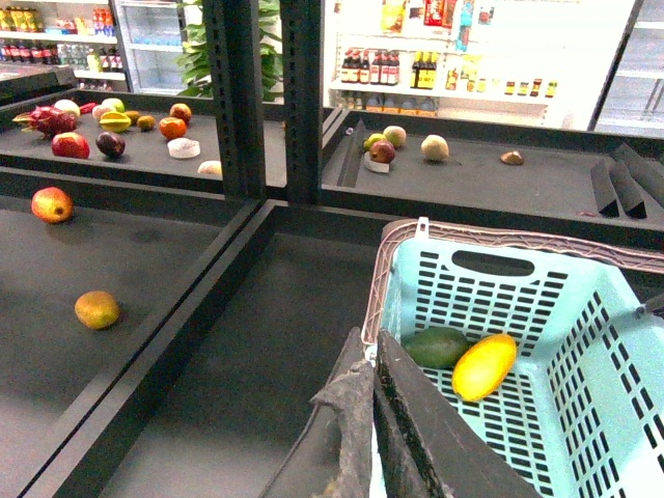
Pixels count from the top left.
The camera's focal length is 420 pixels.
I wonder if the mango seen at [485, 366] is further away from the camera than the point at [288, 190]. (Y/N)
N
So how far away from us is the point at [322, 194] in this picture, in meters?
0.966 meters
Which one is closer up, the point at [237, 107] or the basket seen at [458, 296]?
the basket seen at [458, 296]
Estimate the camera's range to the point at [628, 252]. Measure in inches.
12.6 inches
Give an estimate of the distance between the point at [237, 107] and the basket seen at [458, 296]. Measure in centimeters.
56.8 centimeters
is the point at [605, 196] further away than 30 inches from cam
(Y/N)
Y
